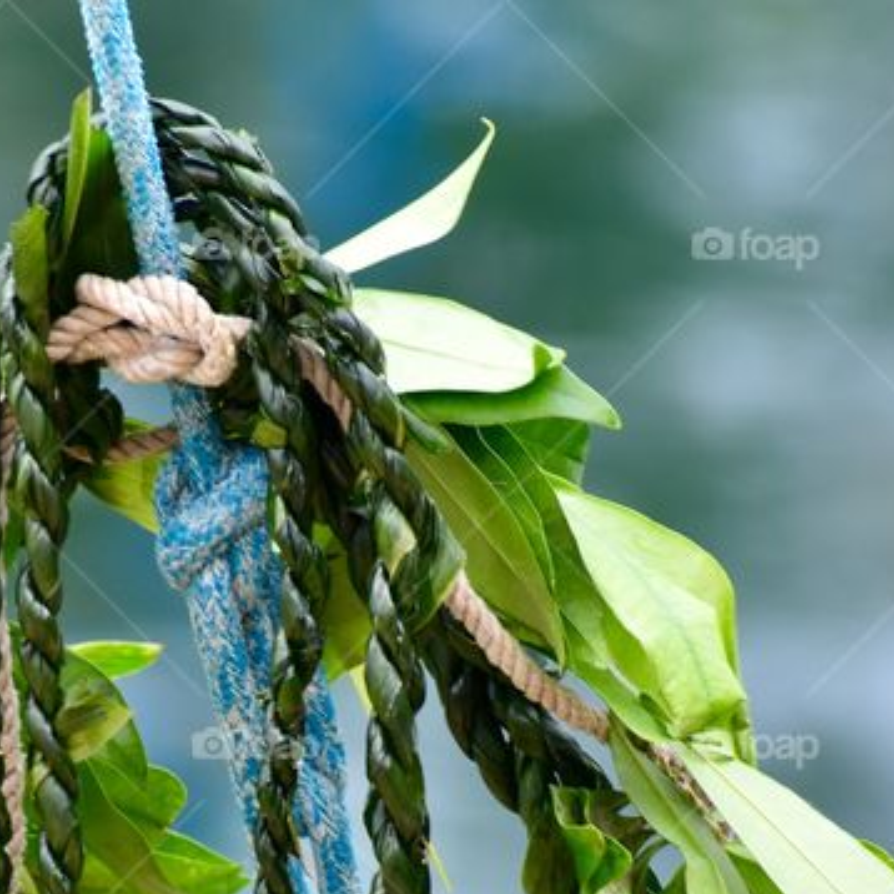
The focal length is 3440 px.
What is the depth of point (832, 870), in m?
0.64
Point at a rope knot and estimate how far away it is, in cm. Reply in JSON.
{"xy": [151, 330], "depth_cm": 62.1}
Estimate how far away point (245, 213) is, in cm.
62.8
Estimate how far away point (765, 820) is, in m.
0.65
